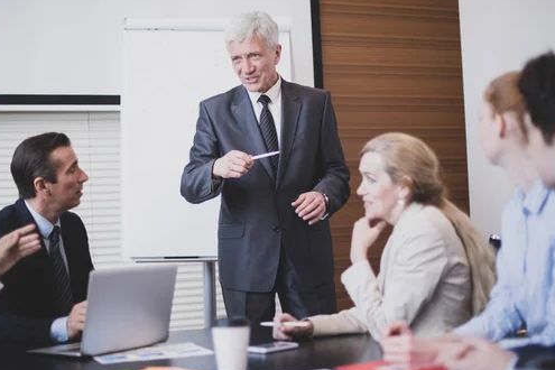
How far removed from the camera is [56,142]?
8.68 feet

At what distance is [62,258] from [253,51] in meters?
1.09

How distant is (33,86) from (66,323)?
2.26 meters

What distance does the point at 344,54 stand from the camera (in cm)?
450

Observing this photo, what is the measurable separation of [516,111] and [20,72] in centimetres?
304

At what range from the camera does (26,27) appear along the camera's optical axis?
13.1ft

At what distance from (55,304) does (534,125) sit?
62.8 inches

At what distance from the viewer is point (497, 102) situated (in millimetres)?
1704

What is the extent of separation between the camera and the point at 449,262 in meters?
1.93

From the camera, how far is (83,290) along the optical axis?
252 centimetres

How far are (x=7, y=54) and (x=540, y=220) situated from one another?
3175 millimetres

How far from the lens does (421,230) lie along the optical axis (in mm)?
1947

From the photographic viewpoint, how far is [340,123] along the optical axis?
176 inches

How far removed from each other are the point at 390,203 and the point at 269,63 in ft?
3.50

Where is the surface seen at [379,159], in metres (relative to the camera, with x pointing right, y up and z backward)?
(0.29, 0.07, -2.12)

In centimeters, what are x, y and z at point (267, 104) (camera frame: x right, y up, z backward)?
(-4, 32, -300)

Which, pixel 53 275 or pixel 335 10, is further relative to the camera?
pixel 335 10

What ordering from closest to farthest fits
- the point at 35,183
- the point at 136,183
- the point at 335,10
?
the point at 35,183
the point at 136,183
the point at 335,10

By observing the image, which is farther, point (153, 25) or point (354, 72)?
point (354, 72)

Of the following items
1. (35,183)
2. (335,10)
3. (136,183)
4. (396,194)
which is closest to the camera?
(396,194)

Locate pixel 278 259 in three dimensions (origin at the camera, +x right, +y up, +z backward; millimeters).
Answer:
(4, -279, -2791)

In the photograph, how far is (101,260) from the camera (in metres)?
4.22
